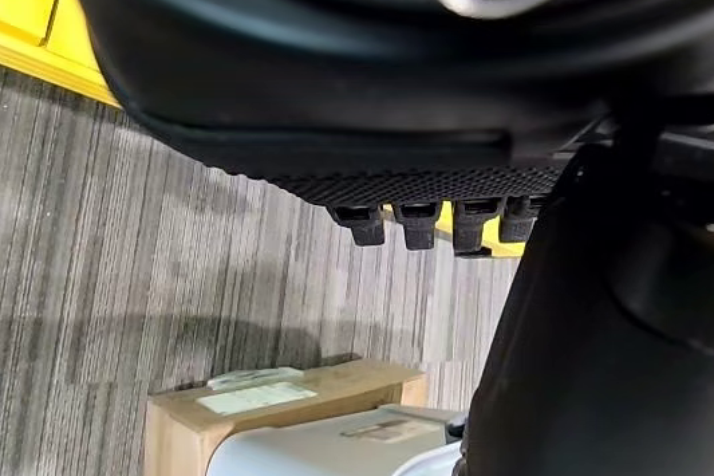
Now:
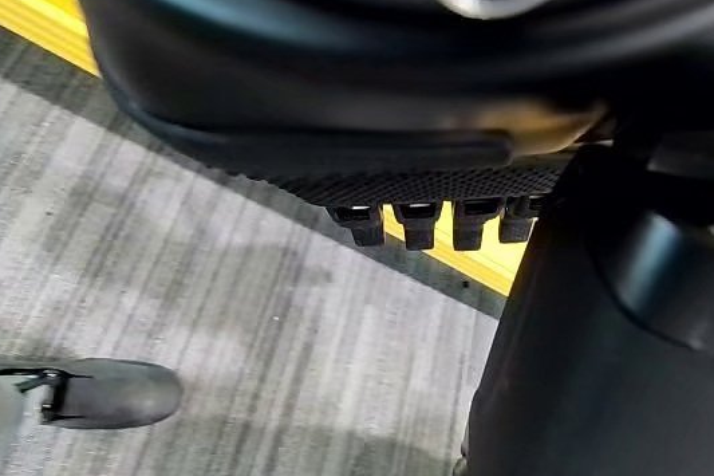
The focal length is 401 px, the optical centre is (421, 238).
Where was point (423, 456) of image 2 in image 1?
[251, 326]
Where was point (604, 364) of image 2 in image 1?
on the gripper
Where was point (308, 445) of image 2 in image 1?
[117, 332]
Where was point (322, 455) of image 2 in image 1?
[135, 338]
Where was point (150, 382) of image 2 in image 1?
out of view
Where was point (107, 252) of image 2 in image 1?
out of view
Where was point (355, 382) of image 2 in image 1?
[163, 272]
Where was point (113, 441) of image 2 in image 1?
out of view
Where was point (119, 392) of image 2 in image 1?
out of view
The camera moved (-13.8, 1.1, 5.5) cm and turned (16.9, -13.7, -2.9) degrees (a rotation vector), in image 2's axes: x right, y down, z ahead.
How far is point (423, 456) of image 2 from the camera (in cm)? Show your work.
Match in image 1: (251, 326)
Lens distortion: small
With the camera's turn undone = (251, 326) rotated by (-16.9, 13.7, 2.9) degrees = (337, 444)
Parallax in x = 337 - 423 = -86 px
Pixels from centre = 337 - 421 = -84 px
Depth = (focal length * move right - pixels from centre * move ahead) / parallax = (401 * (-13.8) - (-84) * 5.5) / (-86) = (-5533.8 - (-462)) / (-86) = -5071.8 / (-86) = 59.0 cm
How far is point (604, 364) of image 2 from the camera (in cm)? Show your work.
Match in image 1: it moves with the camera, so can't triangulate
Estimated depth ≈ 6.0 cm
